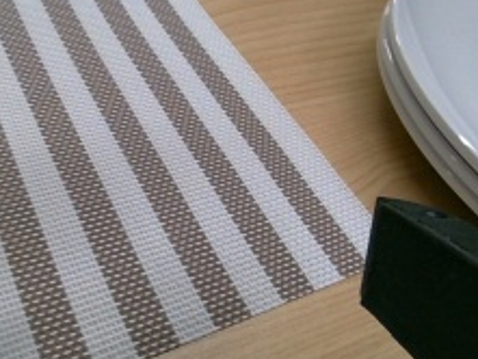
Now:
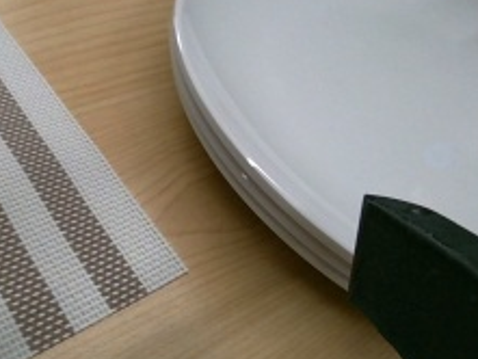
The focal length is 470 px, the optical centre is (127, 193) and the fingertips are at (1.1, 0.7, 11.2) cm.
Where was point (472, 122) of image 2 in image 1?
out of view
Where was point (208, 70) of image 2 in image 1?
[428, 71]
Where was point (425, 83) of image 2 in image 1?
out of view
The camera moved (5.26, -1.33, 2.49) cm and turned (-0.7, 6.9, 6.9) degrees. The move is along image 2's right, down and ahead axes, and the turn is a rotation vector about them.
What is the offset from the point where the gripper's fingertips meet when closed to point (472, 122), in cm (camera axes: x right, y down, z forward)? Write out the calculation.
Same point in image 1: out of view, so can't triangulate
Depth by eye ≈ 18.6 cm
Right of the camera ≈ 13.8 cm
Down from the camera ≈ -2.9 cm
Offset = (right, down, depth) - fingertips = (13.8, -2.9, 18.6) - (1.1, 0.7, 11.2) = (12.7, -3.6, 7.4) cm
Is that point where the fingertips would close? no
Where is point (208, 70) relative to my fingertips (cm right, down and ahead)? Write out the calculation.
Same point in image 1: (428, 71)
Lens distortion: small
Without the rotation = (428, 71) rotated by (0.7, -6.9, -6.9) degrees = (339, 43)
Disparity in x = 339 - 208 = 131 px
Pixels from centre = 339 - 127 = 212 px
Depth = (focal length × move right - pixels from centre × move ahead) / disparity = (470 × 5.26 - 212 × 2.49) / 131 = (2472.2 - 527.88) / 131 = 1944.32 / 131 = 14.8 cm
Right of the camera = (x - centre x) × depth / focal length = (208 - 127) × 14.8 / 470 = 2.6 cm
Down from the camera = (y - centre y) × depth / focal length = (70 - 193) × 14.8 / 470 = -3.9 cm
Offset = (right, down, depth) - fingertips = (2.6, -3.9, 14.8) - (1.1, 0.7, 11.2) = (1.5, -4.6, 3.6) cm
Is that point where the fingertips would close? no
